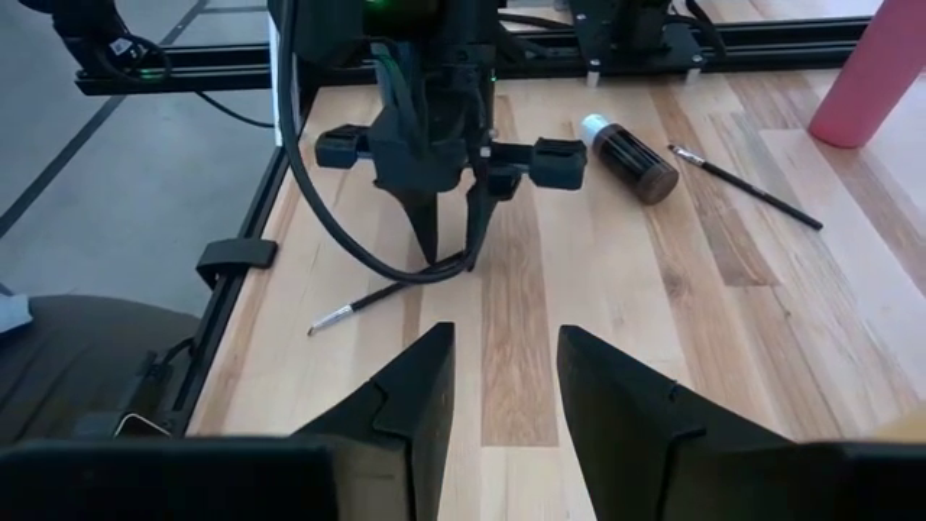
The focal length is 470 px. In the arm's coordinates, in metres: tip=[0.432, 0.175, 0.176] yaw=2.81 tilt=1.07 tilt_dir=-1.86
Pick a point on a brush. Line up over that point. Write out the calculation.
Brush: at (379, 298)
Spot straight below the gripper: below the picture
Error right in the picture ≈ -0.087 m
Error up in the picture ≈ 0.150 m
Picture right, in the arm's axes = (cos(yaw), sin(yaw)) = (cos(2.81), sin(2.81)) = (-0.946, 0.326)
Picture up, in the arm's axes = (-sin(yaw), cos(yaw)) = (-0.326, -0.946)
Move = error right × picture right + error up × picture up = -0.087 × (-0.946, 0.326) + 0.150 × (-0.326, -0.946) = (0.033, -0.170) m
Target = tip + move = (0.432, 0.175) + (0.033, -0.170) = (0.465, 0.005) m
Distance to move = √(0.033² + (-0.170)²) = 0.173 m
Already lined up (within 0.02 m)? 0.173 ≥ 0.02, so no
